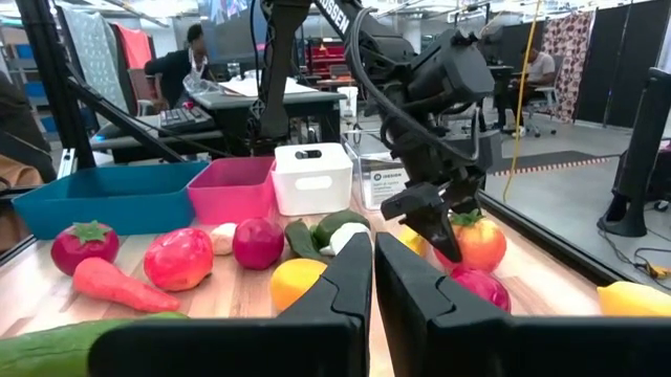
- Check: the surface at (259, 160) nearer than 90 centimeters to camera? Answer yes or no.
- Yes.
